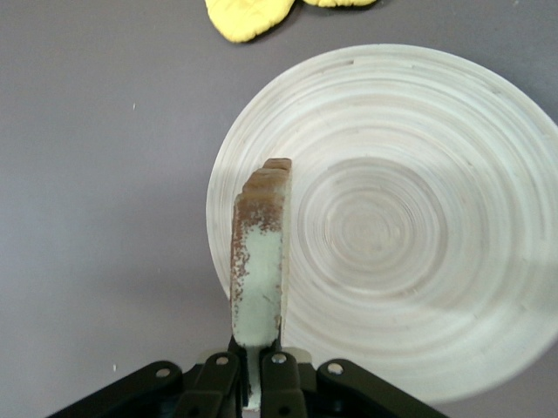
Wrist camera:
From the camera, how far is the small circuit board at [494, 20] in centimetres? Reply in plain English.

I don't see the small circuit board anywhere in the frame.

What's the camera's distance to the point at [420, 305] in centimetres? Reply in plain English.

It's 29.4 cm away.

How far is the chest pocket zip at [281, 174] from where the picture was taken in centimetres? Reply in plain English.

I can't find the chest pocket zip in this picture.

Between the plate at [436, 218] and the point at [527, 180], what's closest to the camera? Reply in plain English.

the point at [527, 180]

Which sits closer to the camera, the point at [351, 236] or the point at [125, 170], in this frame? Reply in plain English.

The point at [351, 236] is nearer.

